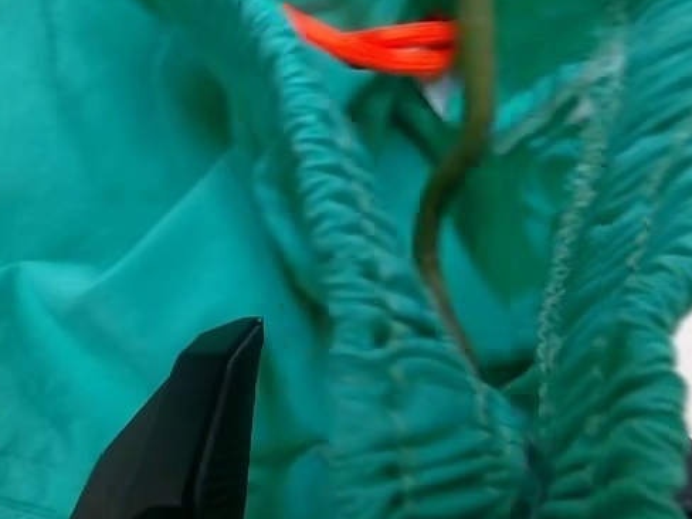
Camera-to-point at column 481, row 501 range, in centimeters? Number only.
6.2
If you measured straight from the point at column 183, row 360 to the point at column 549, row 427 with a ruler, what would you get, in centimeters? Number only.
4.9
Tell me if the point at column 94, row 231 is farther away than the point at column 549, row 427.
Yes.
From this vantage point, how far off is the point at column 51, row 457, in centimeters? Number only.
9.6
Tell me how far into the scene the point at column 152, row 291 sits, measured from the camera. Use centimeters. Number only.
10.7
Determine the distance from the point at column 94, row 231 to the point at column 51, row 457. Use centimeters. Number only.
4.6
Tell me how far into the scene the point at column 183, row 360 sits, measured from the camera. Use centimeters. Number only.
7.7
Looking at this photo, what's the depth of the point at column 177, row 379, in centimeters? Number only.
7.4
